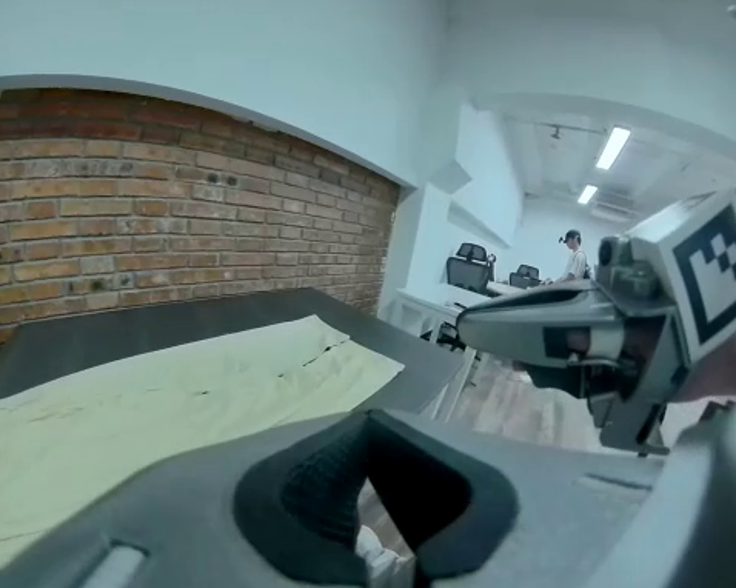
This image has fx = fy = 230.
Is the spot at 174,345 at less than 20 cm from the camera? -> no
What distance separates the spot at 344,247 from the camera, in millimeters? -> 1262 mm
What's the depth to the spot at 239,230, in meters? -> 0.810 m
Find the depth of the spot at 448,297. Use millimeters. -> 1483 mm
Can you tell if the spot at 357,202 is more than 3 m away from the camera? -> no
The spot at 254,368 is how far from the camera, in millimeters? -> 470 mm
